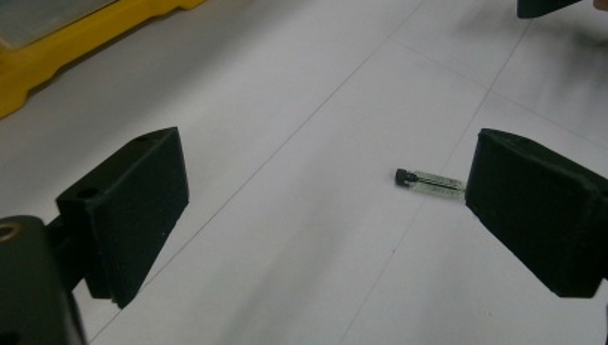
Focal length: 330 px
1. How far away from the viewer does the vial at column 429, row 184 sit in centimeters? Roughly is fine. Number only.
20
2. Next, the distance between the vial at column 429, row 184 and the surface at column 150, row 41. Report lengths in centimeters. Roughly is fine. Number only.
23
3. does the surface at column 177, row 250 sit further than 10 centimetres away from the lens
Yep
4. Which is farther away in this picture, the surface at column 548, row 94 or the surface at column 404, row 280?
surface at column 548, row 94
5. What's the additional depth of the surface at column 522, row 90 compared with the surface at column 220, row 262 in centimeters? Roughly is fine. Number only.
9
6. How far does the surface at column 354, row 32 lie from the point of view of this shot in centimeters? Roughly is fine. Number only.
28
